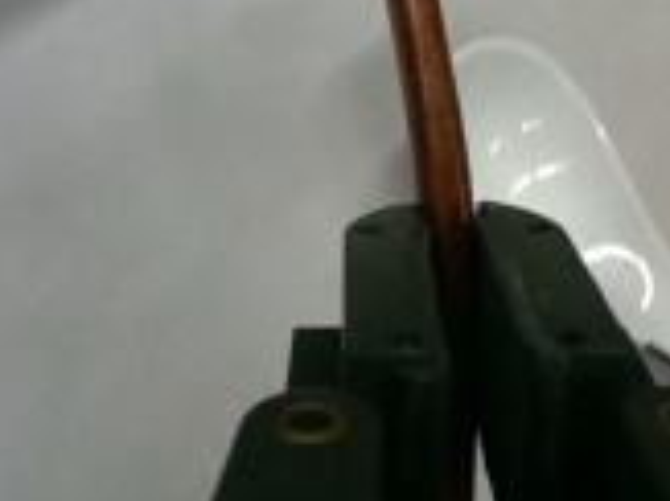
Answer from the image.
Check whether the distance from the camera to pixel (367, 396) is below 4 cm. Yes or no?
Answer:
No.
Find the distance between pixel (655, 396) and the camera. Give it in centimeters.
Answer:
Approximately 7.3 cm.
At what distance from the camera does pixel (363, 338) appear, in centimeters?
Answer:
Approximately 8.0 cm.
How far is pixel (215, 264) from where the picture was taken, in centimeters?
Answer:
Approximately 16.5 cm.
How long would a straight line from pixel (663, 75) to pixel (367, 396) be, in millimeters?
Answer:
Approximately 152 mm.
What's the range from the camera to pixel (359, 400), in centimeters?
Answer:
Approximately 7.3 cm.
